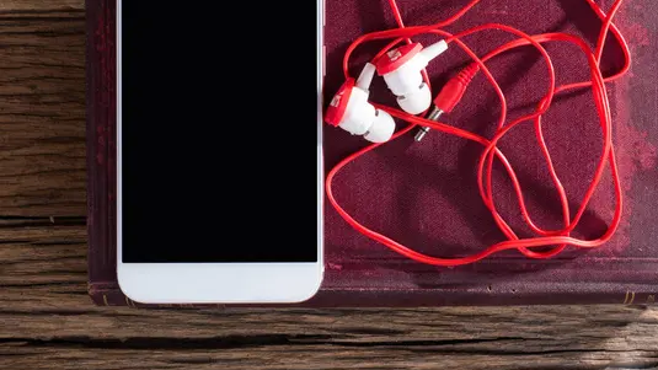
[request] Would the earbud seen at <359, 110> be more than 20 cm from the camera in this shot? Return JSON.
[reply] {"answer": true}
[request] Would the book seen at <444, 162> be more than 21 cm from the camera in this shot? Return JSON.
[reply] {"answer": true}
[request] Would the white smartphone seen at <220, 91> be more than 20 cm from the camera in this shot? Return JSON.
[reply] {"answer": true}
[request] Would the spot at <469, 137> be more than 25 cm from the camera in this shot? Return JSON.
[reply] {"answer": true}
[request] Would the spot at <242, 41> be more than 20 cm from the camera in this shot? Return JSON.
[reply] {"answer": true}
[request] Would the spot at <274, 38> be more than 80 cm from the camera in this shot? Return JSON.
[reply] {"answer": false}
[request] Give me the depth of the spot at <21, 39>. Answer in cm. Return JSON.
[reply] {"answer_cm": 44.9}
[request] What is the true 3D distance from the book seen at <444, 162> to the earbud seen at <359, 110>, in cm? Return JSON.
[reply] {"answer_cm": 4.4}
